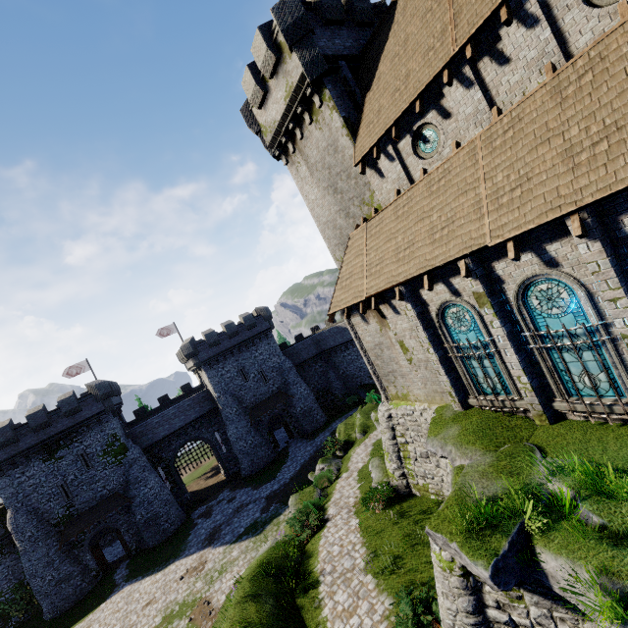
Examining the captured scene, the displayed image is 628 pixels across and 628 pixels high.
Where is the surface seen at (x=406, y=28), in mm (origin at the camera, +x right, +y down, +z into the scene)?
(3848, -11830, 13031)

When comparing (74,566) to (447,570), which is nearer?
(447,570)

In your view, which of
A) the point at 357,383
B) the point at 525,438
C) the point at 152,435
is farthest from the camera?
the point at 357,383

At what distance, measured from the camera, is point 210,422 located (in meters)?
39.5

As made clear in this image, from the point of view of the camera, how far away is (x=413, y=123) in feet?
42.0

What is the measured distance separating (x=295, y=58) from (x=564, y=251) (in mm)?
15272

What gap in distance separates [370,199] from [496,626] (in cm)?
1611

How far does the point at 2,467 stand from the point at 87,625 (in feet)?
50.5

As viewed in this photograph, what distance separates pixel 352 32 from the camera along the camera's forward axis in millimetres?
16531

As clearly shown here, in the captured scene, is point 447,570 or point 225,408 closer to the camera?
point 447,570

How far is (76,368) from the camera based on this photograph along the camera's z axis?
129 feet

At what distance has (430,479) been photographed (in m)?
15.0

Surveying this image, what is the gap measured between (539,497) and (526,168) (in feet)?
27.0

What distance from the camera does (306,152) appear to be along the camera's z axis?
18594 millimetres

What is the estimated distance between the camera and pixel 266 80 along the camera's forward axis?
1795 centimetres

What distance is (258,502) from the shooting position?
29.3 m

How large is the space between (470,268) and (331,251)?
1183cm

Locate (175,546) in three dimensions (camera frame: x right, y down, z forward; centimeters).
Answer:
(-1286, 2149, 2908)

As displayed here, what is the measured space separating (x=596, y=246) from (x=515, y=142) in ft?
11.9

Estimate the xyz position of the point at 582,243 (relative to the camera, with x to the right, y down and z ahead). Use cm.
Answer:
(622, -163, 728)

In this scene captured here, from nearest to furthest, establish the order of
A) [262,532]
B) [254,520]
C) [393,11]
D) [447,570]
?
[447,570], [393,11], [262,532], [254,520]

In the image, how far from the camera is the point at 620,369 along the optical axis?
26.1 ft

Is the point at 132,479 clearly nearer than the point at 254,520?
No
